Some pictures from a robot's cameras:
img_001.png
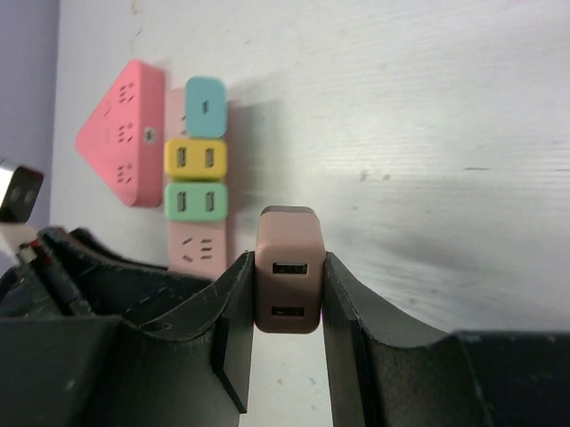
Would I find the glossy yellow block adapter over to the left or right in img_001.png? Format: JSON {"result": "left"}
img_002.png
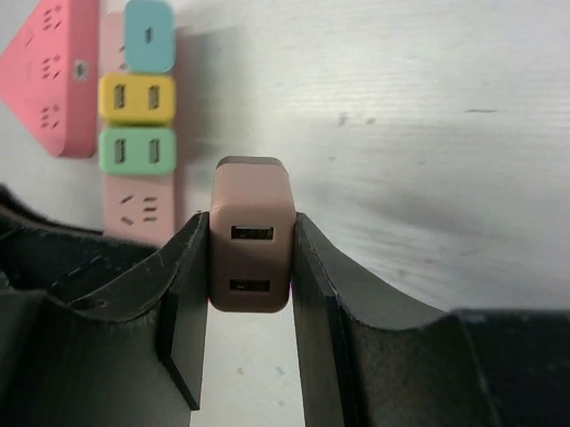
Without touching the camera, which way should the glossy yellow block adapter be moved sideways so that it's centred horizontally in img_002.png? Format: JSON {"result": "right"}
